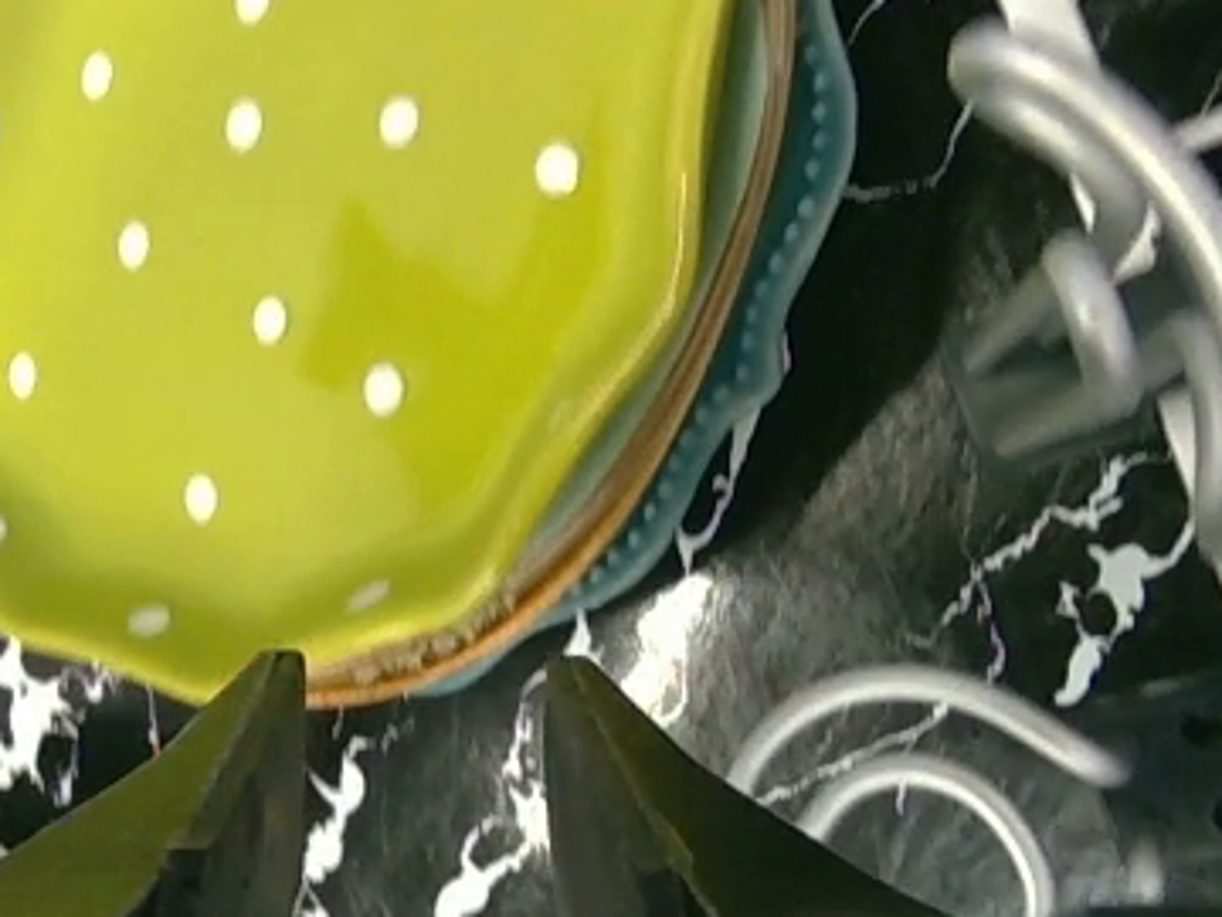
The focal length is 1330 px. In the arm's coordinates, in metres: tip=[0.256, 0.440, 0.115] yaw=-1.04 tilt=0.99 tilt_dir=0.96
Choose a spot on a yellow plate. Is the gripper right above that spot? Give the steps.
Yellow plate: pixel (263, 42)
Going straight down, the gripper lands at: (736, 616)
Offset right in the picture ≈ -0.059 m
Offset up in the picture ≈ 0.096 m
Picture right, in the arm's axes = (cos(yaw), sin(yaw)) = (cos(-1.04), sin(-1.04)) = (0.506, -0.862)
Picture up, in the arm's axes = (-sin(yaw), cos(yaw)) = (0.862, 0.506)
Move = offset right × picture right + offset up × picture up = -0.059 × (0.506, -0.862) + 0.096 × (0.862, 0.506) = (0.053, 0.099) m
Goal = tip + move = (0.256, 0.440) + (0.053, 0.099) = (0.309, 0.539) m
Length of the move = √(0.053² + 0.099²) = 0.112 m
Lined up (within 0.02 m)? 0.112 ≥ 0.02, so no
